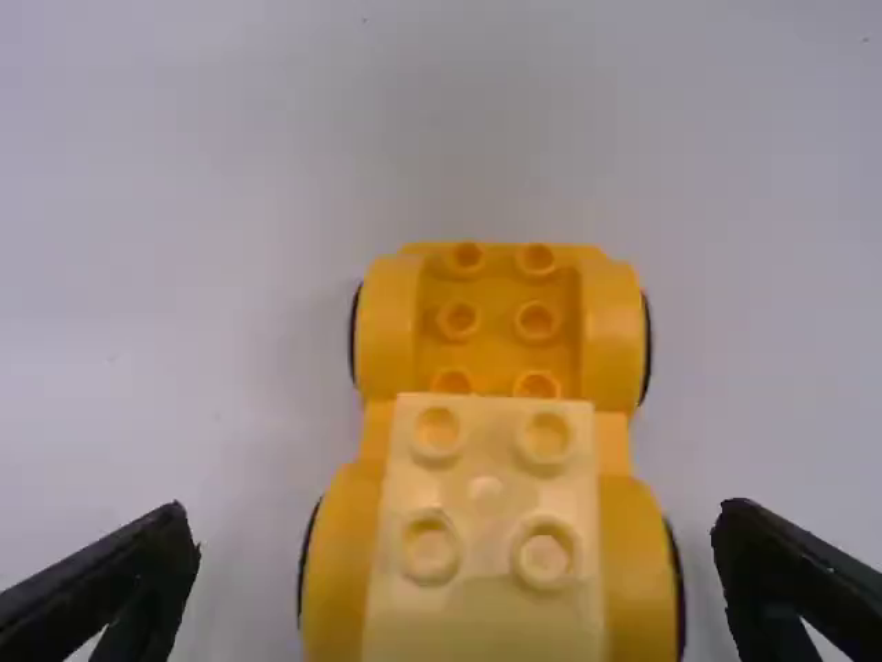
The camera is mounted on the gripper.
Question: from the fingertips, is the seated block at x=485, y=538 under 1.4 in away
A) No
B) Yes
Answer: B

